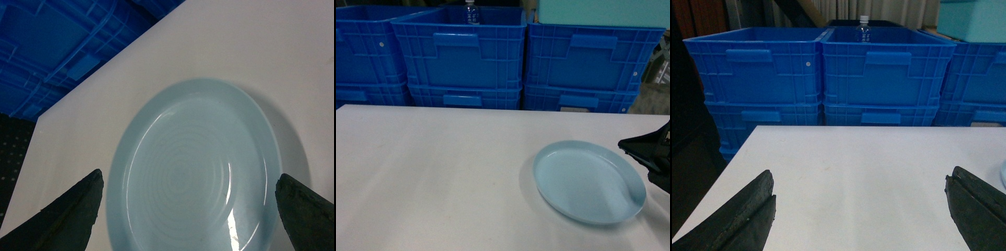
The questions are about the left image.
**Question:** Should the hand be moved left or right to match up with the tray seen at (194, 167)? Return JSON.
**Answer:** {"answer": "right"}

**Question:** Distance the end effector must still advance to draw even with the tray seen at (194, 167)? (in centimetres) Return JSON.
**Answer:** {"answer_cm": 7.0}

